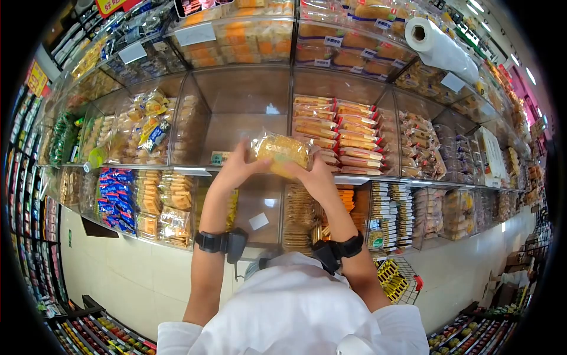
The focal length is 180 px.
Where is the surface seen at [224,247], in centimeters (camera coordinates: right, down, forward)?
(-10.9, 12.3, 31.5)

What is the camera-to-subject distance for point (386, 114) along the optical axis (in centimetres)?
51.7

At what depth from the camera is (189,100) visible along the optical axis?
1.654 feet

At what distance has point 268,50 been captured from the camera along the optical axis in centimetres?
37.0

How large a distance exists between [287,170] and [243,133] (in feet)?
1.068

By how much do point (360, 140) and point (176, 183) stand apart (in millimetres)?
608

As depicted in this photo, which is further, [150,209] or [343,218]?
[150,209]

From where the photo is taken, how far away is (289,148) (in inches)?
12.89

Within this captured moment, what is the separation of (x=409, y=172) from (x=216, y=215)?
1.727ft

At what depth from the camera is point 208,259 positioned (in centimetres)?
28.7

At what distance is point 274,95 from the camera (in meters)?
0.674

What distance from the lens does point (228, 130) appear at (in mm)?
598

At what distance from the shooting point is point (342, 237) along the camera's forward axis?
31.5 cm

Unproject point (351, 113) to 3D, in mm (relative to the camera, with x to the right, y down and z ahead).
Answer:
(221, -216, 518)

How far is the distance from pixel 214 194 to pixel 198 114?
1.285 feet

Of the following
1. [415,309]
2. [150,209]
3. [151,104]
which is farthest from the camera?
[150,209]

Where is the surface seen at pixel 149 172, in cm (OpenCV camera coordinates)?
(-49.6, -3.4, 54.8)

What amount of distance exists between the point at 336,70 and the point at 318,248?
1.508 ft

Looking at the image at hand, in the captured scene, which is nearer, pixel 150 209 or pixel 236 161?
pixel 236 161

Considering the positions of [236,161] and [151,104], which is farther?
[151,104]

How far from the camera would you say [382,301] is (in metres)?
0.266

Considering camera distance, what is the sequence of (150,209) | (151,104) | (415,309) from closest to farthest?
(415,309) → (151,104) → (150,209)

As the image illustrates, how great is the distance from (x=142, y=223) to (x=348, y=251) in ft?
2.350
